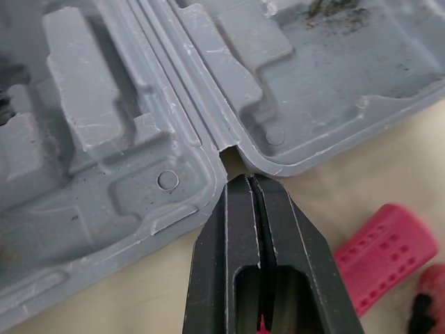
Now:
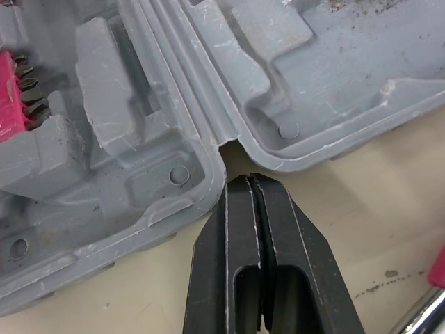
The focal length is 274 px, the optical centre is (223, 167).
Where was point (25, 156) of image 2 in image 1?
out of view
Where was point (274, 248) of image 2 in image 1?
on the gripper
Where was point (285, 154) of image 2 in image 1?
moved
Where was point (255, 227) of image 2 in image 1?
on the gripper
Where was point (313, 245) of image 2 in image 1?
on the gripper
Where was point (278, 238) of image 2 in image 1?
on the gripper
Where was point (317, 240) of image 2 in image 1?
on the gripper
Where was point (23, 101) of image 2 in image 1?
out of view
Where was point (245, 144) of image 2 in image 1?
moved
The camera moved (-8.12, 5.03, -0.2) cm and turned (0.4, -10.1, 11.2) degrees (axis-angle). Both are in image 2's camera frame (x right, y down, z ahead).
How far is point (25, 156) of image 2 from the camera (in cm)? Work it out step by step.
Match in image 1: out of view, so can't triangulate
Depth by eye ≈ 12.3 cm
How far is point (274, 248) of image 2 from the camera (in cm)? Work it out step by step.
Match in image 1: it moves with the camera, so can't triangulate
Depth by eye ≈ 6.0 cm
